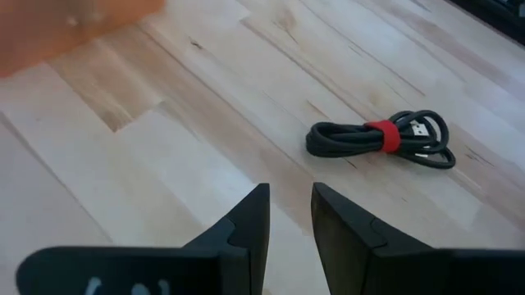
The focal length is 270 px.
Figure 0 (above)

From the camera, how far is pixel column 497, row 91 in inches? 11.1
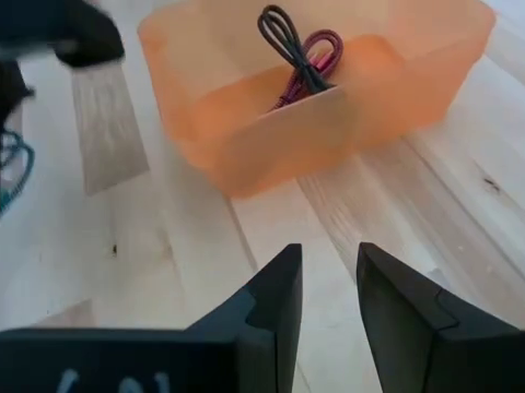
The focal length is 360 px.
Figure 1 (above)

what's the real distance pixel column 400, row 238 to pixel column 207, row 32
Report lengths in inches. 7.5
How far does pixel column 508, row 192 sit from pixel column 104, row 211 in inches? 10.1
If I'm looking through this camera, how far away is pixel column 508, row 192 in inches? 7.7
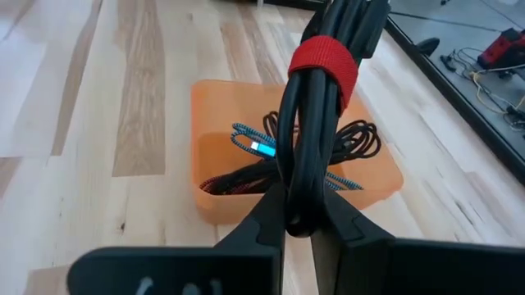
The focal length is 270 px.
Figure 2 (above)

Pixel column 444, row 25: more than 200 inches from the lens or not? No.
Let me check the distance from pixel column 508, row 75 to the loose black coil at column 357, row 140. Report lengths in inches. 147.3
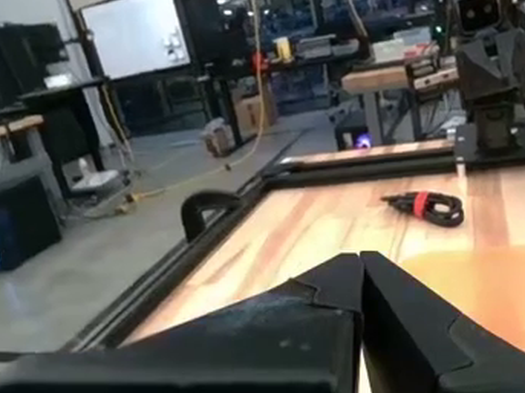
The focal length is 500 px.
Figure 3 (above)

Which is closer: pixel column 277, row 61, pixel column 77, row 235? pixel column 77, row 235
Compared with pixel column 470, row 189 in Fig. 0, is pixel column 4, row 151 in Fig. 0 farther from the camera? No.
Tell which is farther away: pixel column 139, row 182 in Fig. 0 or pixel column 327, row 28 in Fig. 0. pixel column 327, row 28 in Fig. 0
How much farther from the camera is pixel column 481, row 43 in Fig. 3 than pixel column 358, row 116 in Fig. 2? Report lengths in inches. 7.7
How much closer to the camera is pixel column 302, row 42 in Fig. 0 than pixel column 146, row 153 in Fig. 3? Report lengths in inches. 209.0
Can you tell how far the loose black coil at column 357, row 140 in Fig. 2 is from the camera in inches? 10.6
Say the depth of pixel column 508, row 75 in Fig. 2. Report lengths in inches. 113.9
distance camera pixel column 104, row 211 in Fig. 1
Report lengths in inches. 9.9
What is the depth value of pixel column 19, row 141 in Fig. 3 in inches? 155.8
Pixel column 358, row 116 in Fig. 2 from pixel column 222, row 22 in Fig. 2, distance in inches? 12.0
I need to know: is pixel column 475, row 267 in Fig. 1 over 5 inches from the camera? Yes.
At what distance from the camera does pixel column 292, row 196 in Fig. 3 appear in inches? 31.0
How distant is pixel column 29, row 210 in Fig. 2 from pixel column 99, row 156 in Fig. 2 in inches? 2.6
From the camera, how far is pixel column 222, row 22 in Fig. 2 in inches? 18.5
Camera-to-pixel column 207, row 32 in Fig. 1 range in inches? 10.0
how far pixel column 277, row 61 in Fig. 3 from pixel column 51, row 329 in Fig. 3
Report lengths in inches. 113.8
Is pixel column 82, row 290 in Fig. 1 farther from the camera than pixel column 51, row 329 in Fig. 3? No.
